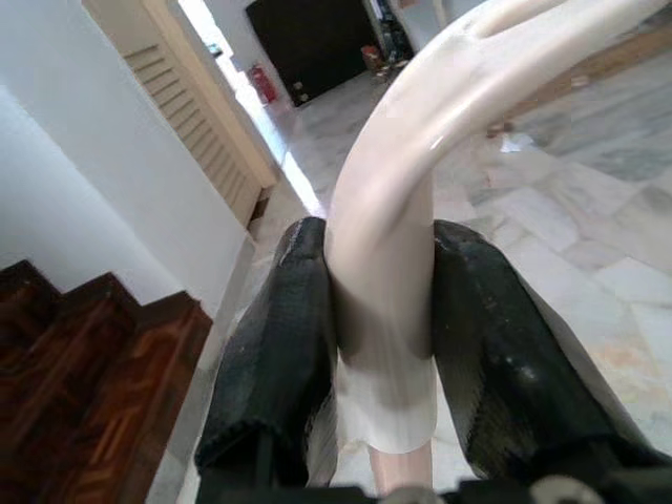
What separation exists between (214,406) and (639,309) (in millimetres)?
1013

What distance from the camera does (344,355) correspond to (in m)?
0.086

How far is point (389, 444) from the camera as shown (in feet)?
0.331

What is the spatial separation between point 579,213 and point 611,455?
120.6 centimetres

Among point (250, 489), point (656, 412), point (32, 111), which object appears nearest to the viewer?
point (250, 489)

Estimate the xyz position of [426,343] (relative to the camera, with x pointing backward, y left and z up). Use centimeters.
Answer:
(-8.3, -1.8, -1.9)

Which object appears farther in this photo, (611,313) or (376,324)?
(611,313)

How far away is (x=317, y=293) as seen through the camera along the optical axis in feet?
0.212

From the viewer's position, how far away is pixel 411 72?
0.064 meters

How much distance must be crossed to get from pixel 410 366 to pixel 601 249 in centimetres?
108.1

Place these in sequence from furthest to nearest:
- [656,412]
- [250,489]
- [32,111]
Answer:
[32,111], [656,412], [250,489]

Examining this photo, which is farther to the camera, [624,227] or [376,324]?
[624,227]

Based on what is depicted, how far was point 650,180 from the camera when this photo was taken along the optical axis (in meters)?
1.078

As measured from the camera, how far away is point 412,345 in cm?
8.1

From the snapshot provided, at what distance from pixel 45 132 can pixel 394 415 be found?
1.250 meters

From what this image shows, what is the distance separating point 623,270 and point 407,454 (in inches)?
39.75

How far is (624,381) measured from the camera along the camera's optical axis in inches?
30.88

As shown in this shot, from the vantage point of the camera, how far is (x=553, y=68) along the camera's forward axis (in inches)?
2.39

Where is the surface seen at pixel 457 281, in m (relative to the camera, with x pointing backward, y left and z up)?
(-0.067, -0.019, -0.006)

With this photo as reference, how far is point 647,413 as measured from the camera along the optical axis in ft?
2.432

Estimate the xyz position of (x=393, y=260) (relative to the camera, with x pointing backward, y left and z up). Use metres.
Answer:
(-0.068, -0.009, -0.002)

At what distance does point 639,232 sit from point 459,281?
3.712ft
